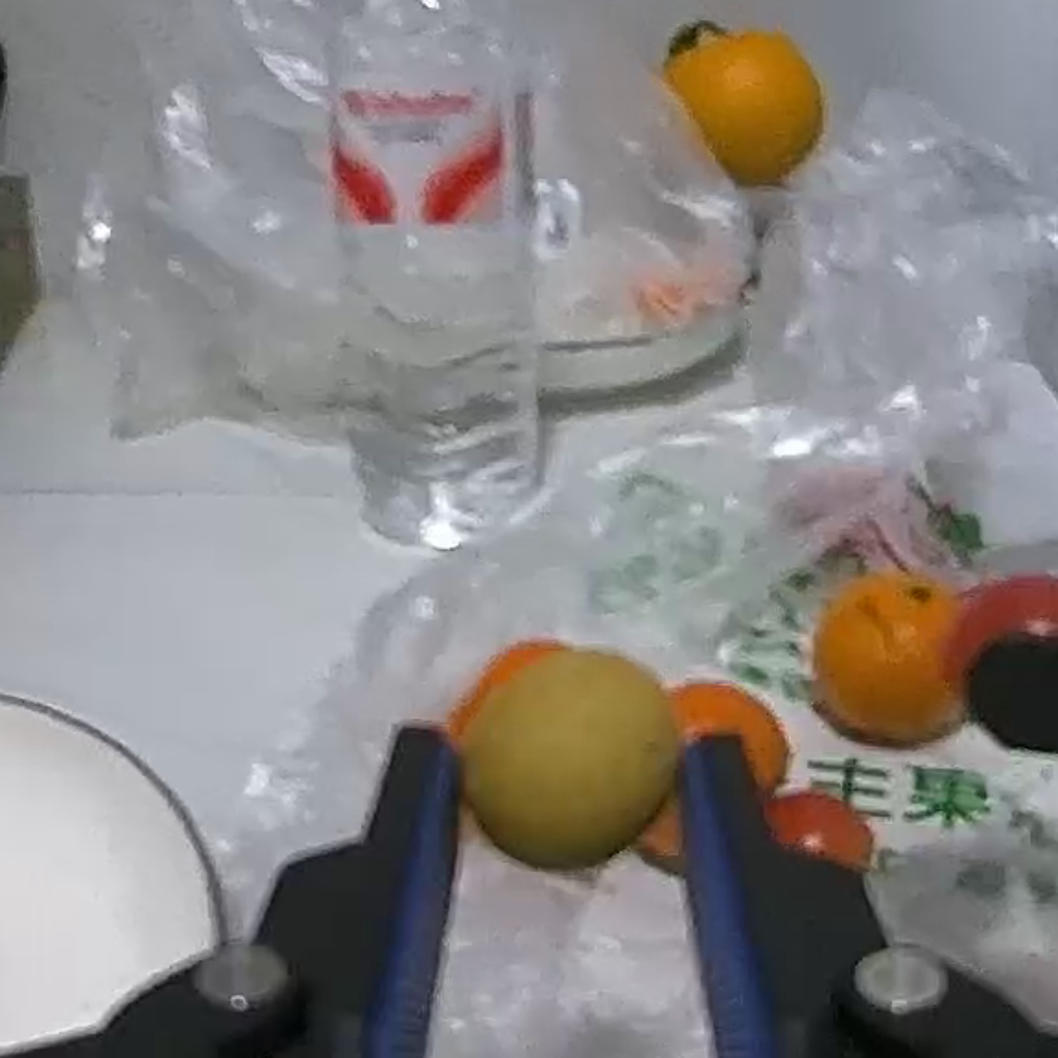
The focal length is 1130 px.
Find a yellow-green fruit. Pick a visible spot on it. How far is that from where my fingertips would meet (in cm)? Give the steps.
Where the fingertips would meet: pixel (555, 779), depth ≈ 13.1 cm
Yellow-green fruit: pixel (572, 745), depth ≈ 11.4 cm
Forward = object depth − fingertip depth = 11.4 − 13.1 = -1.7 cm
Right of the fingertips ≈ 0.2 cm
Down from the fingertips ≈ -0.8 cm
Total distance = √(forward² + right² + down²) = √((-1.7)² + 0.2² + (-0.8)²) = 1.9 cm
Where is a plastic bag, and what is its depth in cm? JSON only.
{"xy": [203, 212], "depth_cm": 40.5}
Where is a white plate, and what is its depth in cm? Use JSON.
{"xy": [19, 878], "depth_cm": 22.3}
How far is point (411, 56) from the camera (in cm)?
31.1
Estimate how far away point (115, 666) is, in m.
0.313
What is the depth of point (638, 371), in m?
0.472
